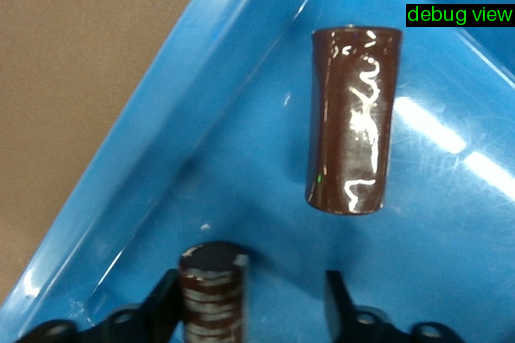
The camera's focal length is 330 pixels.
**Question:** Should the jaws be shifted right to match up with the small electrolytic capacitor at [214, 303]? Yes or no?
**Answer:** no

